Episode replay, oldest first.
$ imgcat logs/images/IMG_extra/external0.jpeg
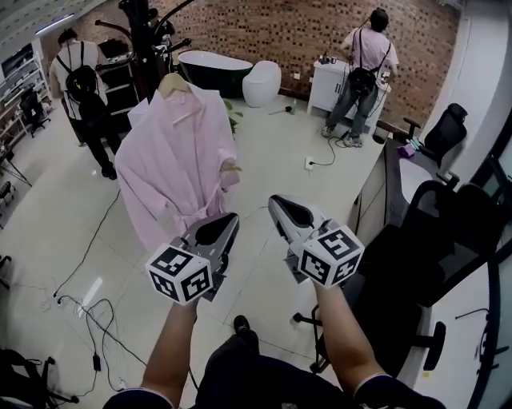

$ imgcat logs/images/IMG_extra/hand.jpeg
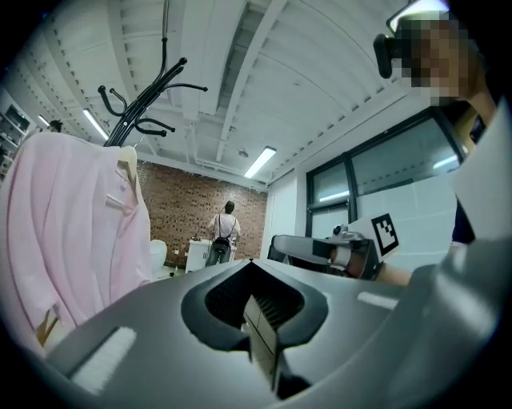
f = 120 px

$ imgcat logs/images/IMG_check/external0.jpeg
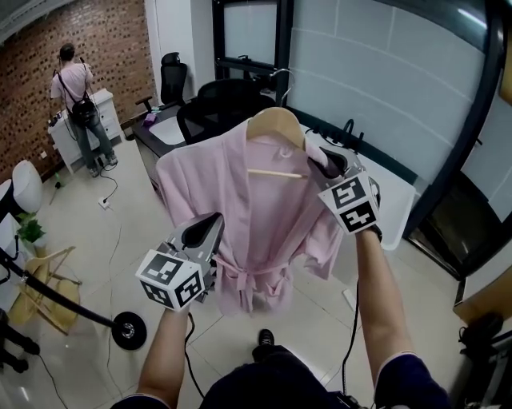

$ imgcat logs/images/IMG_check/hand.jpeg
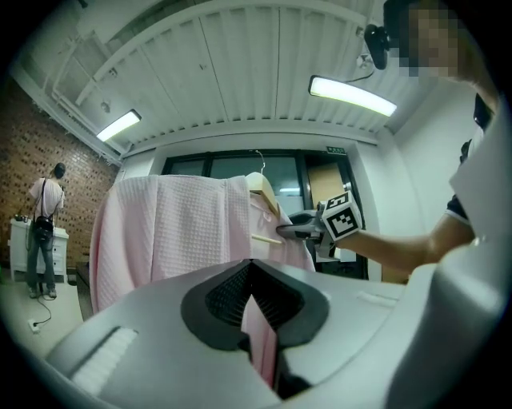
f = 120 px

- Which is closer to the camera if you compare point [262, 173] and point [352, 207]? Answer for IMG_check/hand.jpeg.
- point [352, 207]
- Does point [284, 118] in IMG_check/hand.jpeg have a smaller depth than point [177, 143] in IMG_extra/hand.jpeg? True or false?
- true
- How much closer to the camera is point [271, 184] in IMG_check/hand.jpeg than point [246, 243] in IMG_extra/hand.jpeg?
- 1.30 meters
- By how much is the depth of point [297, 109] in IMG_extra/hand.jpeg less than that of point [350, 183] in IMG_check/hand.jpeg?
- 0.26 meters
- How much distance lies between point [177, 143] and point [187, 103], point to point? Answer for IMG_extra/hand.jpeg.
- approximately 1.65 meters
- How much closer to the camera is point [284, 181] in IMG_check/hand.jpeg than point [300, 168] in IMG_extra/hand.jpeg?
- 0.64 meters
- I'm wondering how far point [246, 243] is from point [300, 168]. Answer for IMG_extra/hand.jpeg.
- approximately 2.33 meters
